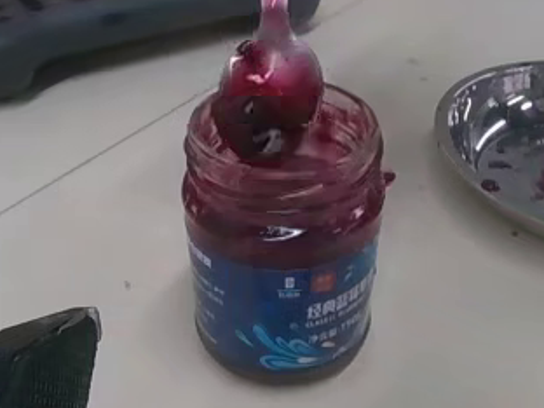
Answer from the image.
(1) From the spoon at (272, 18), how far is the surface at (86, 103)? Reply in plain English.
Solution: Between the spoon at (272, 18) and the surface at (86, 103), the distance is 0.208 m.
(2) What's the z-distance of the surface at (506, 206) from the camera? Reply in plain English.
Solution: The distance from the camera to the surface at (506, 206) is 0.263 m.
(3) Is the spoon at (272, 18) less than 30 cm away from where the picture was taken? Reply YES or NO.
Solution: YES
